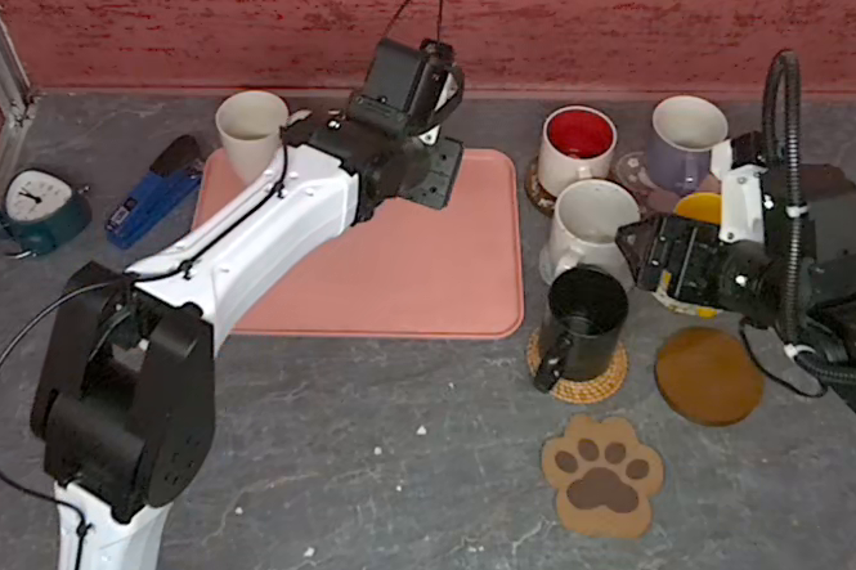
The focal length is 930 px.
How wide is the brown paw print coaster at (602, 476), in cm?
11.9
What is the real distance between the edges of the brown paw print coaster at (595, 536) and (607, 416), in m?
0.12
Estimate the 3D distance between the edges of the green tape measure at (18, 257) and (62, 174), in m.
0.11
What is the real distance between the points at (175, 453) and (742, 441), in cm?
62.5
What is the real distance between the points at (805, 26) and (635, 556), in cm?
69.2
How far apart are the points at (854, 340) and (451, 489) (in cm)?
44.6
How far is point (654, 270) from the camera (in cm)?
76.6
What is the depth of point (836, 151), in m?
1.18
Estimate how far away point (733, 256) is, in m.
0.73
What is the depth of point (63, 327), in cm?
54.3
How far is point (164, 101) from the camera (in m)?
1.24
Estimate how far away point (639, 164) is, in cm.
115.6
